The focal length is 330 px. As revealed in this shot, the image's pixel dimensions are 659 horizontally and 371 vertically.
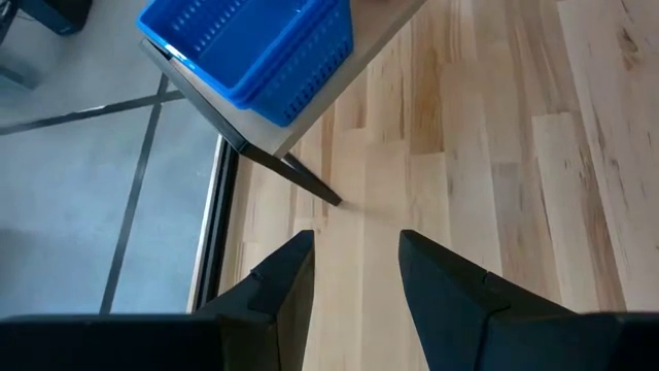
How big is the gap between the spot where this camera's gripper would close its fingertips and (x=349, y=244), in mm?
267

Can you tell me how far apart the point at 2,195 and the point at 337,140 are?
290.2 centimetres

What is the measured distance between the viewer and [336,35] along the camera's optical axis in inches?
9.37

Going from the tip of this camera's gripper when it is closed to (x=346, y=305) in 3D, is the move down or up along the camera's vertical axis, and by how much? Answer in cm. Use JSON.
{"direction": "down", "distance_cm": 10.5}

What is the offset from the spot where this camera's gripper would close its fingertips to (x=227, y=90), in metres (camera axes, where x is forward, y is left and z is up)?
(0.094, 0.074, 0.079)

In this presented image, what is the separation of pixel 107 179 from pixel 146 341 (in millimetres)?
2292

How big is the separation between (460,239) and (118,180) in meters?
2.055

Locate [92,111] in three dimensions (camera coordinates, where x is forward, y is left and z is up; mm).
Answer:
(2231, 1620, 518)

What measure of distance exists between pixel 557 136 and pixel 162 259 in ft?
5.403

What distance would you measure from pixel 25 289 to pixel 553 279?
2.509 m

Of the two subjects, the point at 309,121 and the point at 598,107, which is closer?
the point at 309,121

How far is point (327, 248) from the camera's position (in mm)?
380

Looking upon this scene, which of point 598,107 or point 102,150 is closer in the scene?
point 598,107

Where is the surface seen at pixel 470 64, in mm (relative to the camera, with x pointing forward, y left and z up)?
(393, -164, 147)

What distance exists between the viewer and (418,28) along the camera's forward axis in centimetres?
43.7

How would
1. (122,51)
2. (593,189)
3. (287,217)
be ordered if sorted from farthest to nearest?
(122,51) → (287,217) → (593,189)

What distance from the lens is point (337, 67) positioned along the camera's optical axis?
26.9 centimetres

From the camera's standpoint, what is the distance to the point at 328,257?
0.376 m

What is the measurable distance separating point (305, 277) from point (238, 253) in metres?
0.363

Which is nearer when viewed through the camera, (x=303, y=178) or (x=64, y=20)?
(x=303, y=178)

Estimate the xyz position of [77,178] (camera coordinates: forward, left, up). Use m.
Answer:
(2.033, 1.566, 0.059)

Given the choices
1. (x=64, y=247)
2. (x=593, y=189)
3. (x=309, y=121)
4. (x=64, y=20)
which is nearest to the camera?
(x=309, y=121)

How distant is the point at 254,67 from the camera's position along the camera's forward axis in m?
0.201

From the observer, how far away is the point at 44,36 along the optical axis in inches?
112.33

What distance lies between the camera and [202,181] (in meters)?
1.636

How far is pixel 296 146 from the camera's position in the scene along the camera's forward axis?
1.458 ft

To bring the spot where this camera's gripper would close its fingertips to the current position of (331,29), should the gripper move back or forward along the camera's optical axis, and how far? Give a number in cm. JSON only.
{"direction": "forward", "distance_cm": 12.0}
